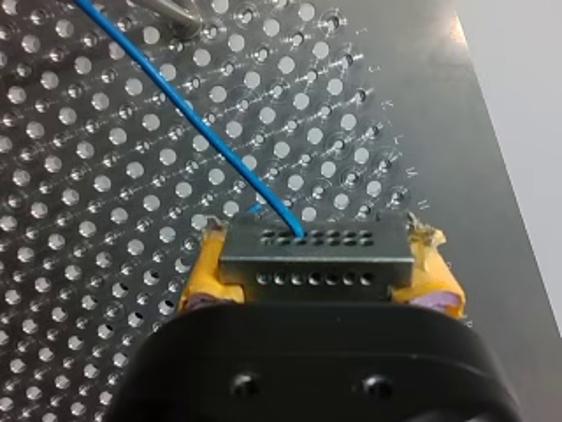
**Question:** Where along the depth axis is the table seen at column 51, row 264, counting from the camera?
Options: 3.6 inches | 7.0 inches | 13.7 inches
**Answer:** 13.7 inches

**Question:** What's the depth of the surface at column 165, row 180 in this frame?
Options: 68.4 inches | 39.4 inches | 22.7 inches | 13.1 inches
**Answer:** 13.1 inches

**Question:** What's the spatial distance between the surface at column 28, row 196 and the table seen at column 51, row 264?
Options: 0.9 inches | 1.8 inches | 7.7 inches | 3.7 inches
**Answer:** 1.8 inches

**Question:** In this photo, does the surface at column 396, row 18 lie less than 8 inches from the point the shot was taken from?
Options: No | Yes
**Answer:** No

